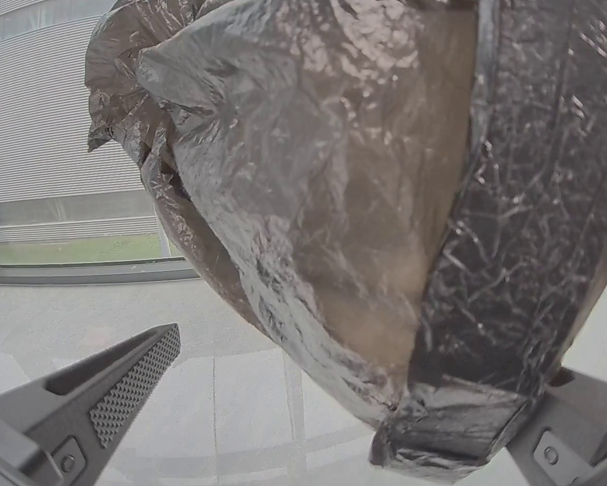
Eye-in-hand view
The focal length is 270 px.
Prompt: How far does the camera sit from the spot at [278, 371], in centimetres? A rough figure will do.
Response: around 73cm

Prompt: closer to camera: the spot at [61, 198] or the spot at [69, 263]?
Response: the spot at [61, 198]

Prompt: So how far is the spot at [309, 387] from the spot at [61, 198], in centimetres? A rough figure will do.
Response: around 113cm

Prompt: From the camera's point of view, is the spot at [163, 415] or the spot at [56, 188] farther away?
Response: the spot at [56, 188]

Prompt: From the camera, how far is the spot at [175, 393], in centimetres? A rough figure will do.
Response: around 64cm

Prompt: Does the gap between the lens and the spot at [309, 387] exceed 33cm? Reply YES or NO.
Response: YES

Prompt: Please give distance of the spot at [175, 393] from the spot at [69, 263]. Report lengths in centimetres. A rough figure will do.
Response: around 83cm

